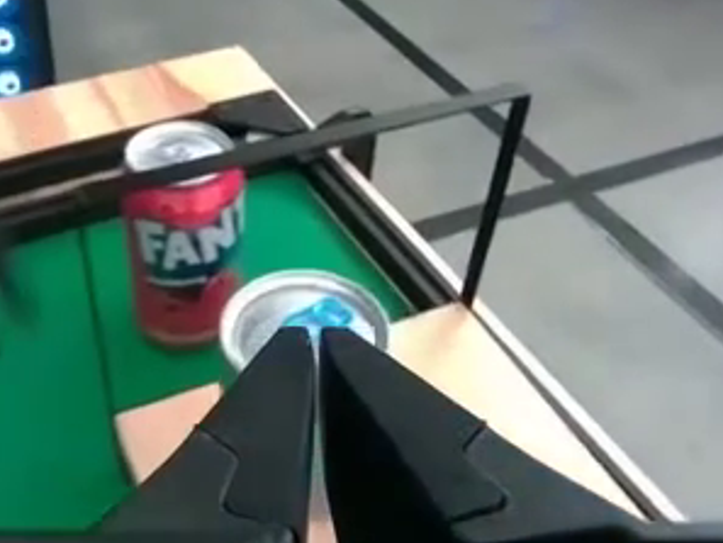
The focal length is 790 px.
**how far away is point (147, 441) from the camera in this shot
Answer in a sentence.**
Measured from the camera, point (147, 441) is 35.8 cm away.

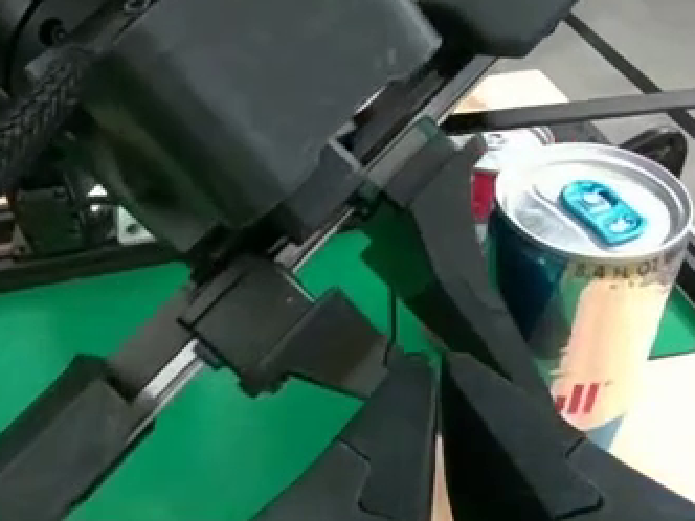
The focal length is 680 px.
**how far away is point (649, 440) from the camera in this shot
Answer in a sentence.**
Measured from the camera, point (649, 440) is 27.1 cm away.

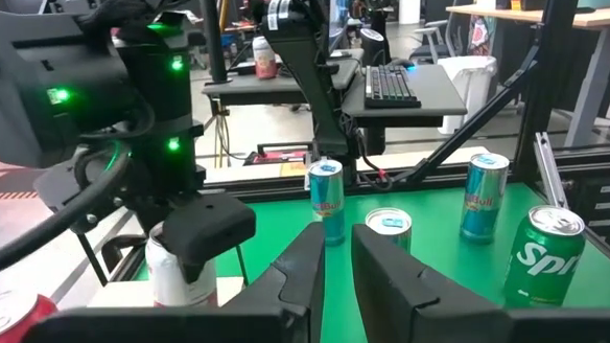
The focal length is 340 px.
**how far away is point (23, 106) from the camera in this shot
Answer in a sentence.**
Measured from the camera, point (23, 106) is 16.6 cm away.

